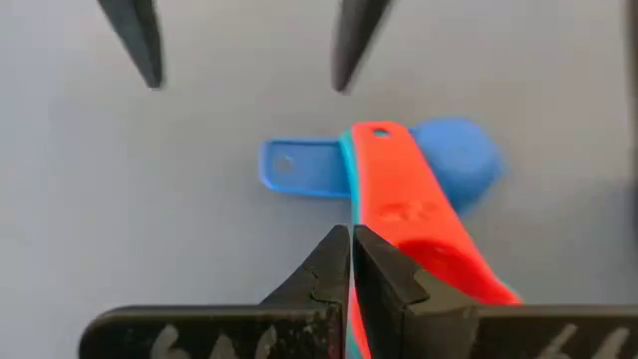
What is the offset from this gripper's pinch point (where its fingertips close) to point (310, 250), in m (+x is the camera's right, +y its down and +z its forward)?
(-0.016, 0.015, 0.054)

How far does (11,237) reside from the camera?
0.502 feet

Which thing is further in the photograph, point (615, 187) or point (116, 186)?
point (615, 187)

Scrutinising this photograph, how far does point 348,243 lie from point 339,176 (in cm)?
8.0

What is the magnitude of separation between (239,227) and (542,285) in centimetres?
16.1

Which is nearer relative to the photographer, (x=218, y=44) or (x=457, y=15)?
(x=218, y=44)

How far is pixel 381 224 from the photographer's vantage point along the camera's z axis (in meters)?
0.127

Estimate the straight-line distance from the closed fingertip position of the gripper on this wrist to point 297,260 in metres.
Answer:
0.060

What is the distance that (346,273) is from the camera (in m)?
0.071

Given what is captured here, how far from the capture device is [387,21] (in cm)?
22.3

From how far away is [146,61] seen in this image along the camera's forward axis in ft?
0.355

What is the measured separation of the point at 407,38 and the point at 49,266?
0.794 feet

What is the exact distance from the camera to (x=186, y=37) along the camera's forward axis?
0.202 metres

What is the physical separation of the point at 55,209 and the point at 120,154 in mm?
40

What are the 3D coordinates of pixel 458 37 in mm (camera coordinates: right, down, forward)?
(95, -102, 224)

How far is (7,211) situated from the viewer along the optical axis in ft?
0.514

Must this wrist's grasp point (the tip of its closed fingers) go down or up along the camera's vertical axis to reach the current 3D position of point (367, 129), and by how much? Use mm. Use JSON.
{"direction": "up", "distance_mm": 47}

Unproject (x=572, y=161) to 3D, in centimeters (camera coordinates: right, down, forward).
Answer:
(15.4, -1.3, 19.6)

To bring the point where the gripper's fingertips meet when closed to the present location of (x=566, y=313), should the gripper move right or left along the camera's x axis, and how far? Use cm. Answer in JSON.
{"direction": "right", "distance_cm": 1.7}

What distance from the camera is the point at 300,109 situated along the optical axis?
0.629ft

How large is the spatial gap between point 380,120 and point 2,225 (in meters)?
0.202

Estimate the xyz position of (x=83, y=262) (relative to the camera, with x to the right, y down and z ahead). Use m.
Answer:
(-0.114, 0.038, 0.152)

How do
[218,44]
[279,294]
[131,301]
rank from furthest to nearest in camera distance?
1. [218,44]
2. [131,301]
3. [279,294]

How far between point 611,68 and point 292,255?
259 millimetres

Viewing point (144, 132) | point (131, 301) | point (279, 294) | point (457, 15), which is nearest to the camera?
point (279, 294)

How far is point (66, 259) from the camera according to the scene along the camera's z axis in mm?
152
